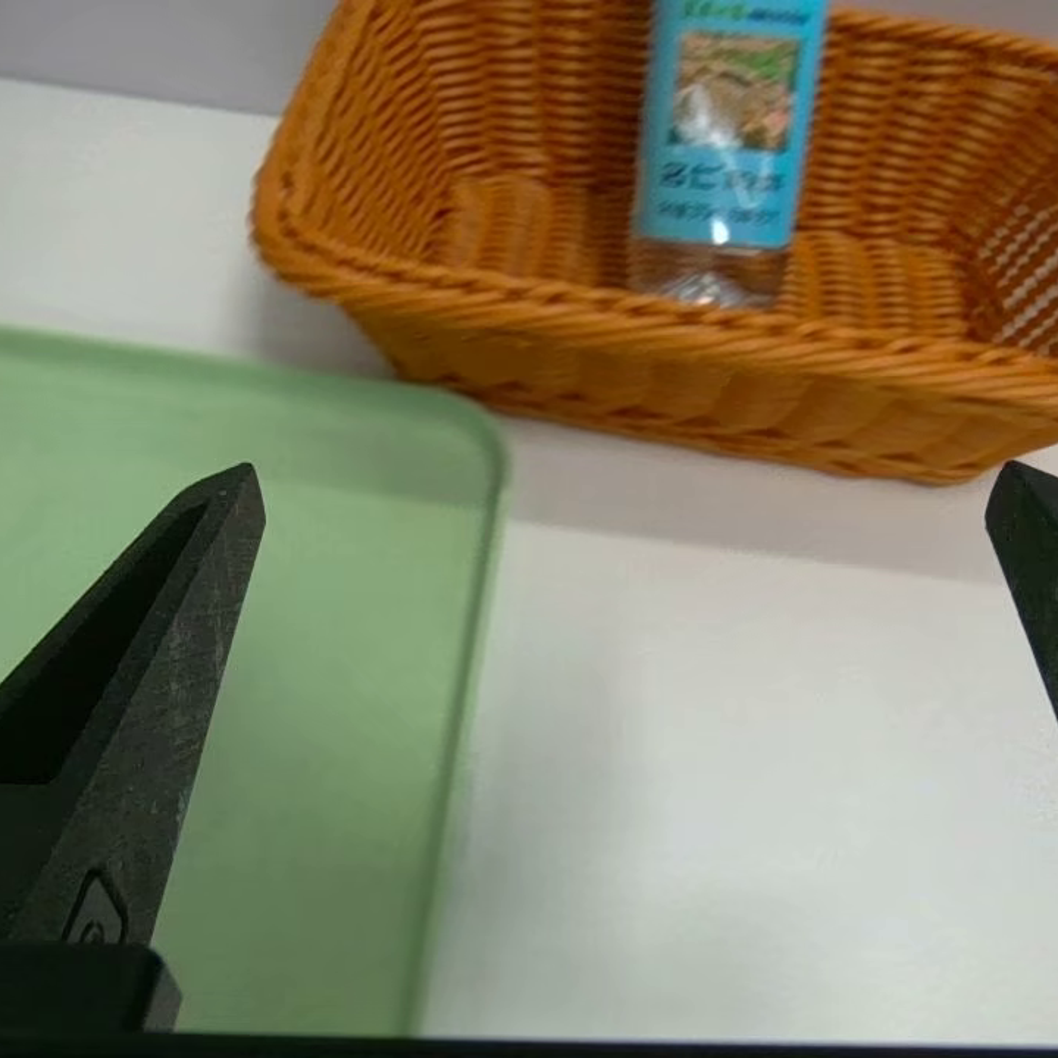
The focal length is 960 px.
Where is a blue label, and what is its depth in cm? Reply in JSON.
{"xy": [738, 49], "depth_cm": 30.6}
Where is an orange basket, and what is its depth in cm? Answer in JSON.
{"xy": [992, 321], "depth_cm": 37.5}
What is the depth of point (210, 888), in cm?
25.1
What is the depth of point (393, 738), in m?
0.28
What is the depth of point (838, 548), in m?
0.33
